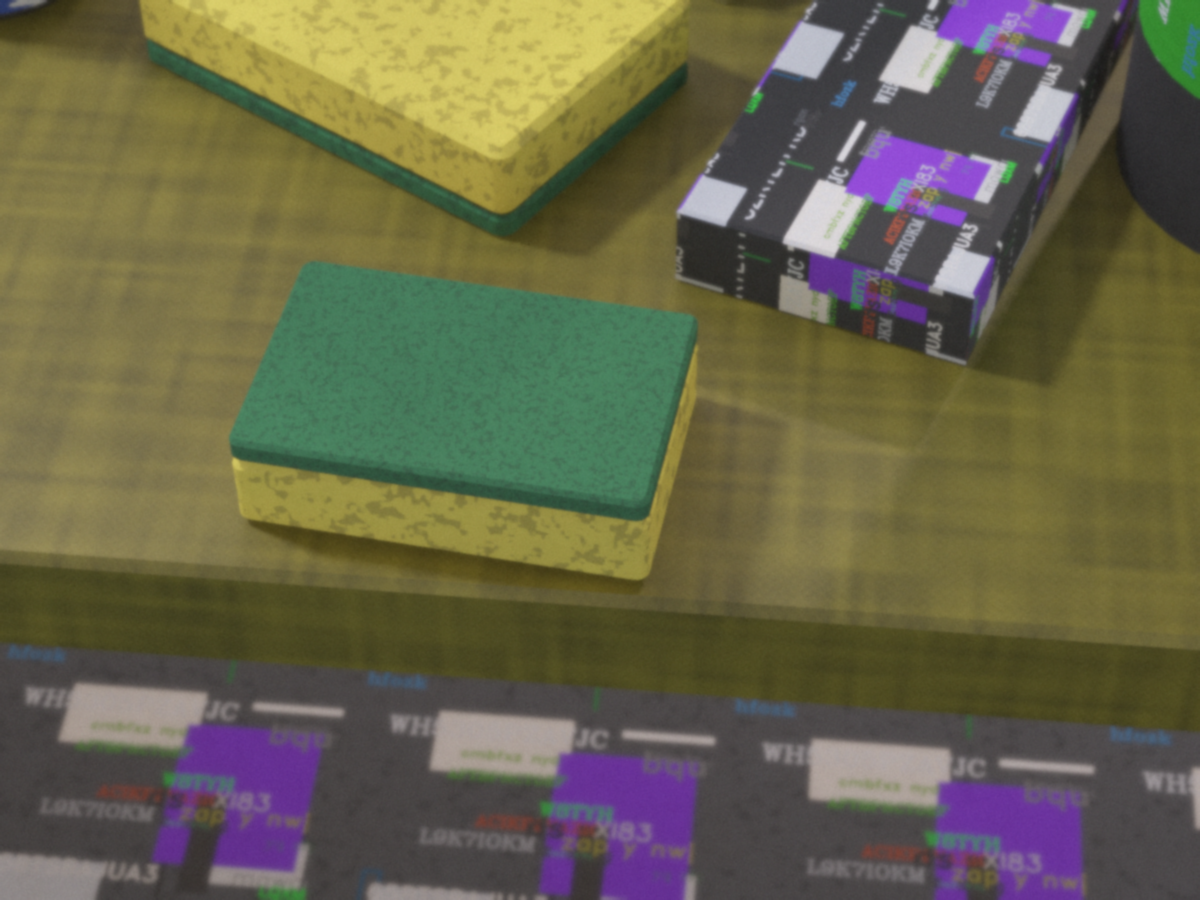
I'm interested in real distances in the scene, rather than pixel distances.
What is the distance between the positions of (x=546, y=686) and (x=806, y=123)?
0.86 m

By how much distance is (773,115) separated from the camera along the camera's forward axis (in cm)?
59.5

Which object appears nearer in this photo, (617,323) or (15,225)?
(617,323)

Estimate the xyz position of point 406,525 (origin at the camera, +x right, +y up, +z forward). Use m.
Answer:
(-0.039, -0.015, 0.528)

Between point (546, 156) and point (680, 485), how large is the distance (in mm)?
93

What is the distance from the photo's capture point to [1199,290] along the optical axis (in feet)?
1.92

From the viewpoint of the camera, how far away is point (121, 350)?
1.883ft

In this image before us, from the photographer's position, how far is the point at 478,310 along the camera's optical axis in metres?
0.55

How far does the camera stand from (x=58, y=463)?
1.807 ft

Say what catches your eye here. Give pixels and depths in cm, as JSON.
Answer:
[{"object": "sponge", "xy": [468, 419], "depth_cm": 52.5}]

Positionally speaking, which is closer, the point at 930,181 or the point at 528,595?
the point at 528,595

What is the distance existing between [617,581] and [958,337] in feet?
0.32

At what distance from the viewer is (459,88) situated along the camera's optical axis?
1.952 ft

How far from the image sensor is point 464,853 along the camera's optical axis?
134.8 cm

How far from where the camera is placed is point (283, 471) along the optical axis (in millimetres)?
525

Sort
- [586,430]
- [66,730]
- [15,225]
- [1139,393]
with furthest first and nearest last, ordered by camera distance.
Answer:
[66,730], [15,225], [1139,393], [586,430]

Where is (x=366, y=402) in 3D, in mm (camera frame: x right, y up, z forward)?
(-47, 10, 528)

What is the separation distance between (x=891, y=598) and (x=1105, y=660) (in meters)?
0.04
